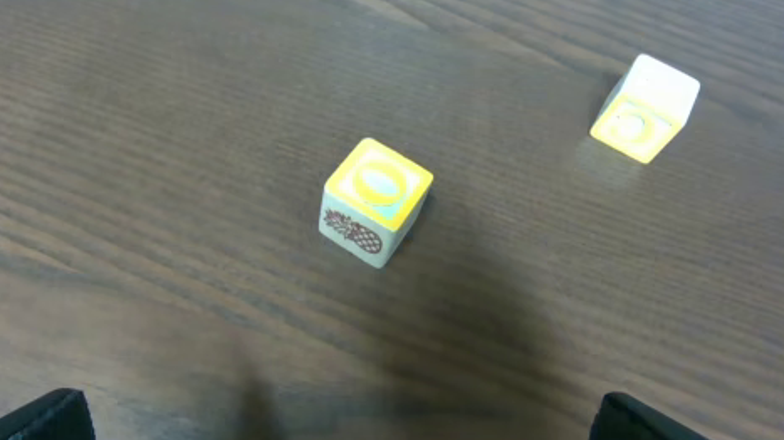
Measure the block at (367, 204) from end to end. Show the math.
Actual span: about 4.0 cm
Edge pixels: (341, 246), (401, 154)
Apparent span = sqrt((401 - 341)^2 + (246 - 154)^2) = 110 px
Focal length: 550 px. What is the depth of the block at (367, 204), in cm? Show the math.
Depth = focal length * actual span / apparent span = 550 * 4.0 / 110 = 20.0 cm
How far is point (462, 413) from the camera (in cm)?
18.5
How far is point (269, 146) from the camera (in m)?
0.234
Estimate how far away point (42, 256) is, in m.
0.198
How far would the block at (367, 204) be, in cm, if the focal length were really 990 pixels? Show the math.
Depth = focal length * actual span / apparent span = 990 * 4.0 / 110 = 36.0 cm
